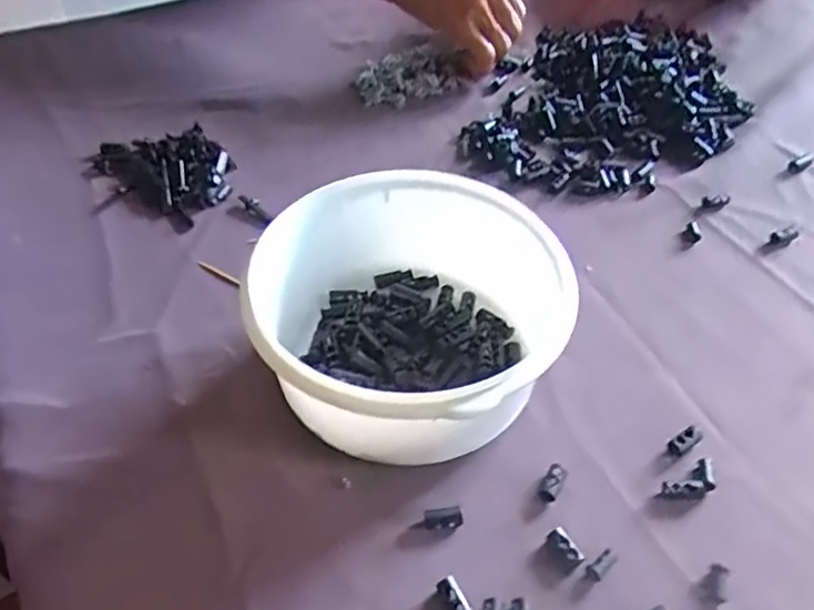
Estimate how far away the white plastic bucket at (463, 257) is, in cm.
35.8
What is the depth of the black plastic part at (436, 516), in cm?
32.5
